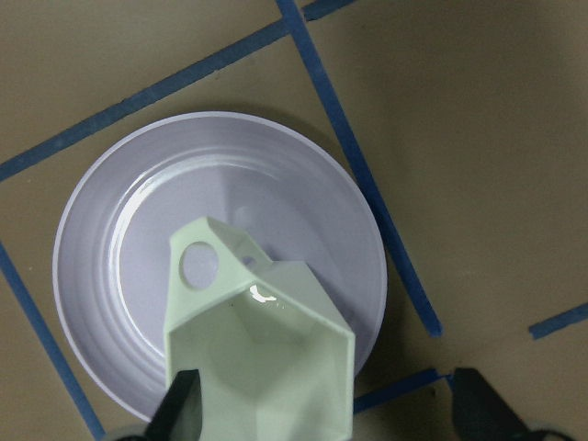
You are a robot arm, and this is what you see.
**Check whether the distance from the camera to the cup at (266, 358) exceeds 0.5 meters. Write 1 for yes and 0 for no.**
0

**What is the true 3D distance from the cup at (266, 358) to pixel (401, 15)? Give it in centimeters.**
22.6 centimeters

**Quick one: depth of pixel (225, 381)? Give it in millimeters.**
223 millimeters

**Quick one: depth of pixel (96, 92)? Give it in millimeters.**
269 millimeters

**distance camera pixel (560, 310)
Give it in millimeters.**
275 millimeters

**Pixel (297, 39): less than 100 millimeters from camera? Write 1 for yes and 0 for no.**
0

